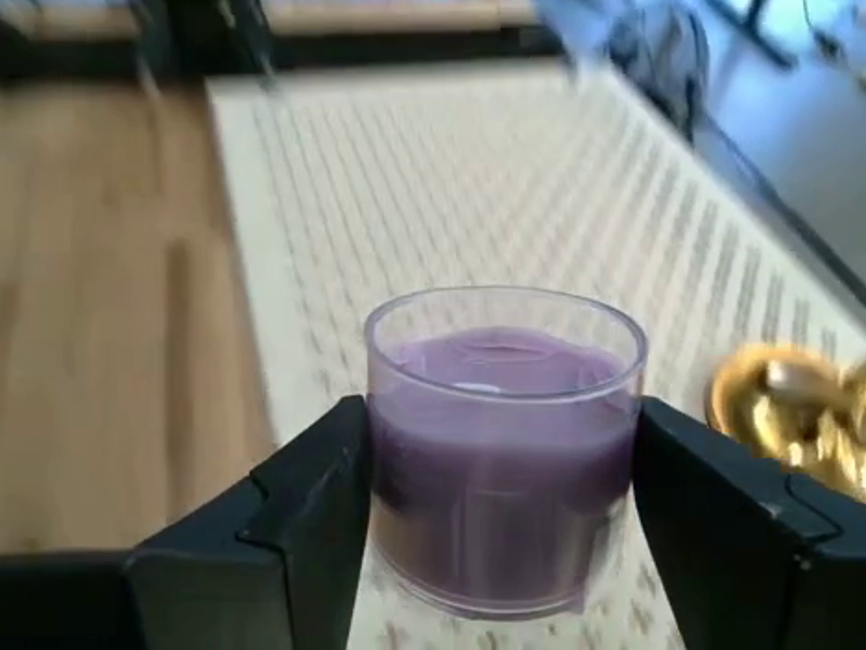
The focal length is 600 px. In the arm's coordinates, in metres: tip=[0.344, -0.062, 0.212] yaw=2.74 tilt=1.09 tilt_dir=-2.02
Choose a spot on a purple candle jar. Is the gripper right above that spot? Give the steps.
Purple candle jar: pixel (501, 445)
Where the gripper would land: (511, 420)
Error right in the image ≈ -0.005 m
Error up in the image ≈ -0.014 m
Image right, in the arm's axes = (cos(yaw), sin(yaw)) = (cos(2.74), sin(2.74)) = (-0.920, 0.391)
Image up, in the arm's axes = (-sin(yaw), cos(yaw)) = (-0.391, -0.920)
Move = error right × image right + error up × image up = -0.005 × (-0.920, 0.391) + (-0.014) × (-0.391, -0.920) = (0.010, 0.011) m
Target = tip + move = (0.344, -0.062) + (0.010, 0.011) = (0.354, -0.051) m
Distance to move = √(0.010² + 0.011²) = 0.015 m
Lined up (within 0.02 m)? 0.015 < 0.02, so yes
